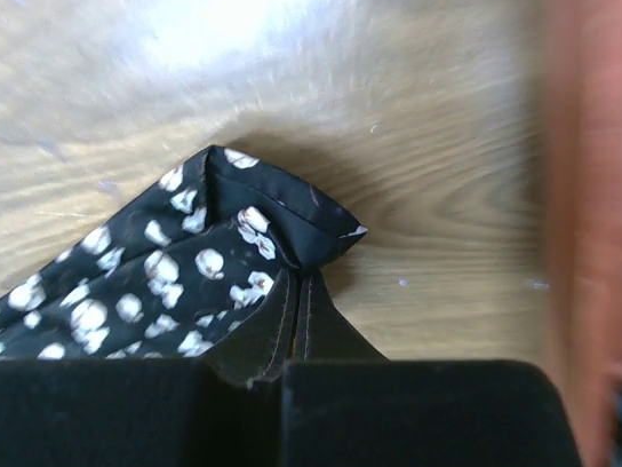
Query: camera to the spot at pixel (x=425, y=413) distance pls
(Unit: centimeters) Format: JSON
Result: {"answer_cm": 3.2}
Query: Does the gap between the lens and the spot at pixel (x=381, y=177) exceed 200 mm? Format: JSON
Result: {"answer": false}
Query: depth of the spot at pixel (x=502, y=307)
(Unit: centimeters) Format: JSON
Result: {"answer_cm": 15.7}
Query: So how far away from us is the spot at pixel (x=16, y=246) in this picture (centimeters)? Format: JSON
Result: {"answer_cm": 21.0}
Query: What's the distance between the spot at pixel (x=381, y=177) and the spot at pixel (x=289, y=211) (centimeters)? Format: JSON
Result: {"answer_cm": 3.2}
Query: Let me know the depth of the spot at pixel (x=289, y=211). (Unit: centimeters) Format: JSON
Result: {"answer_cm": 14.0}
